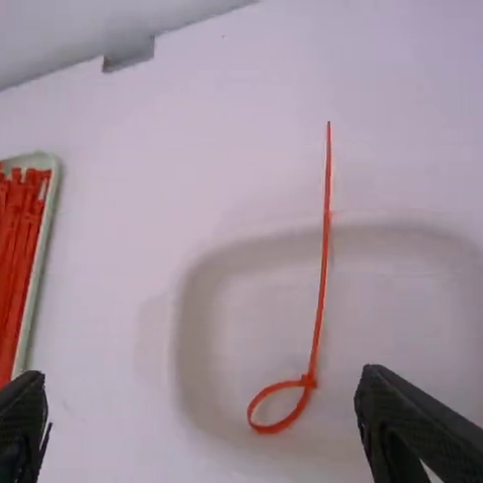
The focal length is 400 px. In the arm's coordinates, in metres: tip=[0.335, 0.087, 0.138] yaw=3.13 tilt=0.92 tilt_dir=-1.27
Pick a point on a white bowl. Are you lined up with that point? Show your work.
White bowl: pixel (199, 302)
Where the gripper would land if it went straight down: (311, 404)
Error right in the picture ≈ -0.066 m
Error up in the picture ≈ 0.066 m
Picture right, in the arm's axes = (cos(yaw), sin(yaw)) = (cos(3.13), sin(3.13)) = (-1.000, 0.012)
Picture up, in the arm's axes = (-sin(yaw), cos(yaw)) = (-0.012, -1.000)
Move = error right × picture right + error up × picture up = -0.066 × (-1.000, 0.012) + 0.066 × (-0.012, -1.000) = (0.065, -0.067) m
New position = tip + move = (0.335, 0.087) + (0.065, -0.067) = (0.400, 0.020) m
Distance to move = √(0.065² + (-0.067)²) = 0.093 m
Lined up (within 0.02 m)? 0.093 ≥ 0.02, so no
